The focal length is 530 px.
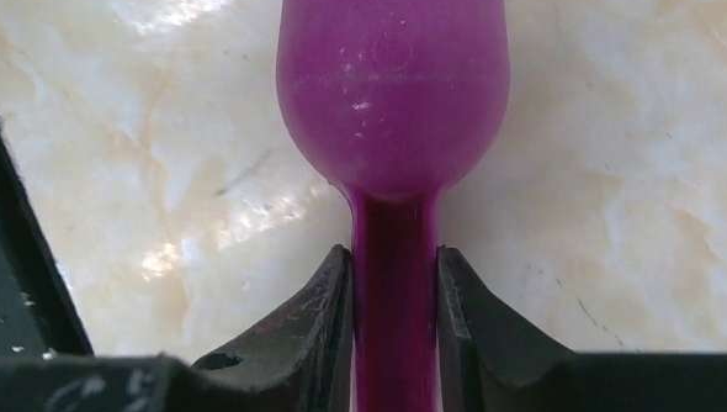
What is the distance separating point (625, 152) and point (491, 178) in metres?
0.042

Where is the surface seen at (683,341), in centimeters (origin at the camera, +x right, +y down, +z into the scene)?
(9.9, 4.2, 15.6)

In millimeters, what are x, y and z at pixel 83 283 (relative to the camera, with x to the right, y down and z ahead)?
(-79, 22, 161)

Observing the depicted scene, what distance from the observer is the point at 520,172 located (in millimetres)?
155

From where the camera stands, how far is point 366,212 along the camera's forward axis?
12.6 cm

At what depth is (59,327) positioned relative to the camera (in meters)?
0.163

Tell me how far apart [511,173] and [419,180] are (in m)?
0.047

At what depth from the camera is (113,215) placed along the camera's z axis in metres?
0.160

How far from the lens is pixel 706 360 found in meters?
0.032

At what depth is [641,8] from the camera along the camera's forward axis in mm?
150

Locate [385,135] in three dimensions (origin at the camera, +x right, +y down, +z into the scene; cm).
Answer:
(0.5, -1.5, 11.4)

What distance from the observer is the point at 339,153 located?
118mm

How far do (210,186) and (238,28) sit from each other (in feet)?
0.151

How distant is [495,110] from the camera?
4.81 inches

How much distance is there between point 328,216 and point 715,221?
118mm

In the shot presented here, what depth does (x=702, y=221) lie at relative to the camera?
0.154m

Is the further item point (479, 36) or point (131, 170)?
point (131, 170)

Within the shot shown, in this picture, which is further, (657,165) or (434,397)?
(657,165)

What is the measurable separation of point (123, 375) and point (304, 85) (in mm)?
90

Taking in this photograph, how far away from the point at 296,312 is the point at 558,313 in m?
0.093

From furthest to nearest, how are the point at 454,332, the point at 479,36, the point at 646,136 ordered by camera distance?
the point at 646,136
the point at 479,36
the point at 454,332

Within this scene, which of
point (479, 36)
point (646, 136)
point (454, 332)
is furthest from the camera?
point (646, 136)

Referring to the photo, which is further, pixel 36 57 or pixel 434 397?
pixel 36 57
